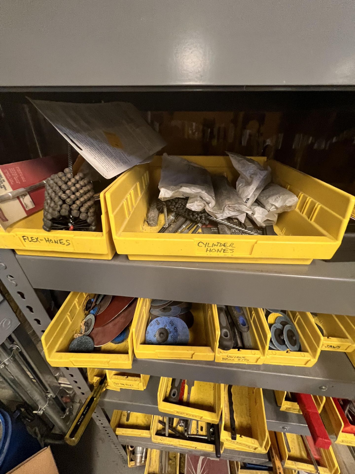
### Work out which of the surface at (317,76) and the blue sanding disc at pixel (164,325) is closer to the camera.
The surface at (317,76)

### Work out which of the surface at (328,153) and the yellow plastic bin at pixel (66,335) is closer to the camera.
The yellow plastic bin at pixel (66,335)

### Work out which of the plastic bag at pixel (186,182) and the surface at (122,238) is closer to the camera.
The surface at (122,238)

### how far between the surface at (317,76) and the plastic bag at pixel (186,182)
9.6 inches

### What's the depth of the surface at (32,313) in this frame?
17.8 inches

